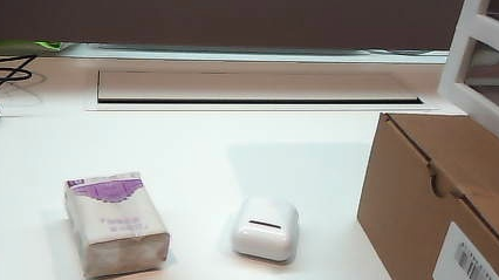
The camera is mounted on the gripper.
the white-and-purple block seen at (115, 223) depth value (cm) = 33.5
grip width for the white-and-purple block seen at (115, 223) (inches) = 2.2
